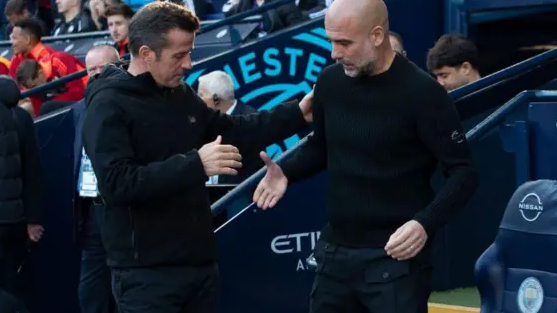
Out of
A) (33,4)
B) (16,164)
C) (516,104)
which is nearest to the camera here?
(516,104)

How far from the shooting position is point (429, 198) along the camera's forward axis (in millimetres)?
4643

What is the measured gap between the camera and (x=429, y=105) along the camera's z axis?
449 centimetres

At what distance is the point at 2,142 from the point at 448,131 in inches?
172

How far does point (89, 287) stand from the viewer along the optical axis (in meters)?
7.68

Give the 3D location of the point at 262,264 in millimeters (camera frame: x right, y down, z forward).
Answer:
(-85, 571, 6548)

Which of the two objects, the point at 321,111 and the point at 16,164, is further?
the point at 16,164

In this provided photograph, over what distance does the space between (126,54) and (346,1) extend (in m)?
5.54

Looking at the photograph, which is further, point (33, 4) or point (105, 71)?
point (33, 4)

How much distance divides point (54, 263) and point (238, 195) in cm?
298

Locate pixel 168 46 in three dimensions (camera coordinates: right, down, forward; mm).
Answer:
(-417, -417, 4687)

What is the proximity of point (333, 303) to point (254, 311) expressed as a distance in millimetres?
1925

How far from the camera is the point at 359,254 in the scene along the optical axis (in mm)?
4610

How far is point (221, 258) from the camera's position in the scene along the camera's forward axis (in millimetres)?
6499

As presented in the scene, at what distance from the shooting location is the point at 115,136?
180 inches

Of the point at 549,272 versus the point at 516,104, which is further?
the point at 516,104

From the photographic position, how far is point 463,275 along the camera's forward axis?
739 centimetres

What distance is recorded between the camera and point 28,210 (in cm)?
830

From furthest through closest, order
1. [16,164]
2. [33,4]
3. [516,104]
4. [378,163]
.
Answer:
[33,4]
[16,164]
[516,104]
[378,163]

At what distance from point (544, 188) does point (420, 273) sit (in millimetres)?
762

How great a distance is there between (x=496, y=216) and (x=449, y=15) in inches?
104

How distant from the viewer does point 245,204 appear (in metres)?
7.18

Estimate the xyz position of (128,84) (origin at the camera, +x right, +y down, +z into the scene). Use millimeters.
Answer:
(-568, -273, 4682)
